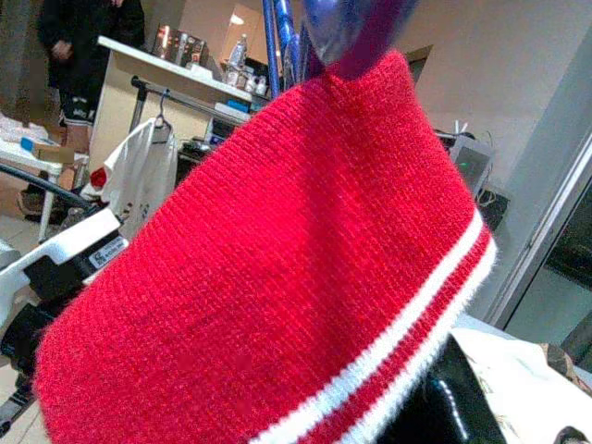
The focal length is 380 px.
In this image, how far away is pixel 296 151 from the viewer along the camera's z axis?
61mm

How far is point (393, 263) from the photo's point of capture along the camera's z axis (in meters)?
0.061

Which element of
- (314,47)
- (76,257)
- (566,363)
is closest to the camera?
(314,47)

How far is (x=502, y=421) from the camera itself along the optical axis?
1.334 ft

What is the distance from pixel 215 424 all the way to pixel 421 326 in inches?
1.41

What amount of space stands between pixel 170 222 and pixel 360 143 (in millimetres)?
35

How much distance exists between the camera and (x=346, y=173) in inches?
2.40

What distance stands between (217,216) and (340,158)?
0.073 ft

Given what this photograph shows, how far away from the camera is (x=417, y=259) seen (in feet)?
0.206

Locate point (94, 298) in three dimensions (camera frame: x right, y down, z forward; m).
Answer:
(-0.036, 0.015, 0.066)

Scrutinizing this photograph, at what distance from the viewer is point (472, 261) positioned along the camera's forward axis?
0.067 m

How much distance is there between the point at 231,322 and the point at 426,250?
0.035 m

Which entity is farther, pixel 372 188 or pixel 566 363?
pixel 566 363

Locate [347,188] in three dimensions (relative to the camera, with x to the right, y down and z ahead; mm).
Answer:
(8, -5, 61)

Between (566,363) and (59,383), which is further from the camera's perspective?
(566,363)

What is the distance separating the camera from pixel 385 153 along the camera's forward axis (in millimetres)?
64

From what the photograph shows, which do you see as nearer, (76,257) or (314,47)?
(314,47)

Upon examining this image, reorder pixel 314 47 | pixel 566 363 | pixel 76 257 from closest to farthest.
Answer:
pixel 314 47, pixel 76 257, pixel 566 363

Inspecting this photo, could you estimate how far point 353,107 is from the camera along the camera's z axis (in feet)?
0.203

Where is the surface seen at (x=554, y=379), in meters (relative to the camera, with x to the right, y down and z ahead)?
(0.365, 0.232, 0.522)

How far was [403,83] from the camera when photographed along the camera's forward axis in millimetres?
68

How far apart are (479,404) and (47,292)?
0.204 metres

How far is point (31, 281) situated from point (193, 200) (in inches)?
6.80
